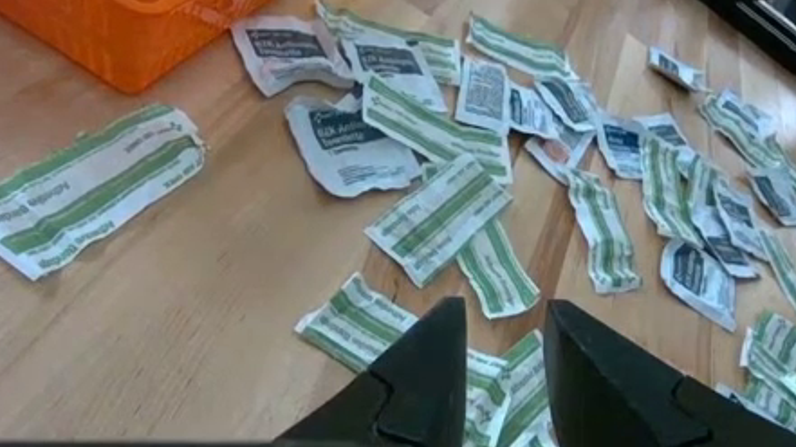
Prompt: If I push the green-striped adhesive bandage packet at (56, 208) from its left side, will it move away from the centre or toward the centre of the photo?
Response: Toward the centre

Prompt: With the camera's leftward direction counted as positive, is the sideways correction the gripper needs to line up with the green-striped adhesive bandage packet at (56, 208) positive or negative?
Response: Positive

